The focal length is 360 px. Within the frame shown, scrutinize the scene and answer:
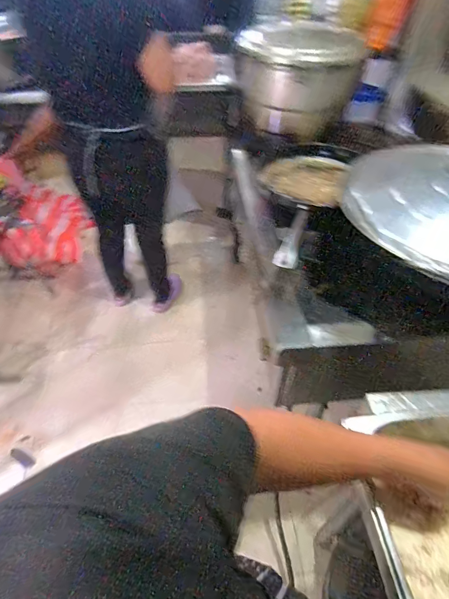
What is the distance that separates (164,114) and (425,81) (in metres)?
1.012

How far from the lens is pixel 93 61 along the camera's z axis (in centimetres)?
131.3

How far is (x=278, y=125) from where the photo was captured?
3.878 ft

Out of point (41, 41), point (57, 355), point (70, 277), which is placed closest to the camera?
point (41, 41)

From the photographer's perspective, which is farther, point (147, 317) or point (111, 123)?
point (147, 317)

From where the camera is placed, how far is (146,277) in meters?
1.862

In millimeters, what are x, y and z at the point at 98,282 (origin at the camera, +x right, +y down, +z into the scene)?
(-664, -92, 1893)

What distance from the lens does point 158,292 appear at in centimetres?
186.7

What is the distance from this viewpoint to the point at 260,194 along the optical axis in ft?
3.810

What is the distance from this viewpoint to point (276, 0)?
138.7 centimetres

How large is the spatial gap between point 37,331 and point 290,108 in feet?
4.986

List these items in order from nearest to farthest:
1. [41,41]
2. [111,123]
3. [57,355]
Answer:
[41,41]
[111,123]
[57,355]

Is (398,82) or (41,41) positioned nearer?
(41,41)

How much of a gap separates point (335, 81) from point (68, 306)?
155.6 cm

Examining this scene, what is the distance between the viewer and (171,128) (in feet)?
5.340

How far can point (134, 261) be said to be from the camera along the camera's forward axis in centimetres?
183.6

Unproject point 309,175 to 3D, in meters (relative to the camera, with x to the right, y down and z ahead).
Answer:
(0.260, -0.381, 1.097)

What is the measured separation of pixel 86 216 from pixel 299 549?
69.08 inches

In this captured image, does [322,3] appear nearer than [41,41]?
No

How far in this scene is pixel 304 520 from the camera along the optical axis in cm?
118.1

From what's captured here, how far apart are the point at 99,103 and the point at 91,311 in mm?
971

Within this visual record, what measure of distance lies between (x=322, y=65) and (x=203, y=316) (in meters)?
1.167

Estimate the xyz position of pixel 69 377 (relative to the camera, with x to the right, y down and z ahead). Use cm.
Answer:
(-73.4, 36.9, 169.1)
